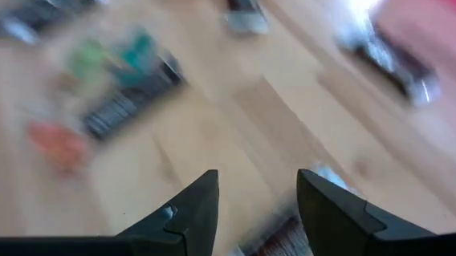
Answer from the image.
Operator: Q: how far are the fingertips from the dark mini bar @ (x=274, y=242), in centimetres?
Robot: Estimated at 5.1cm.
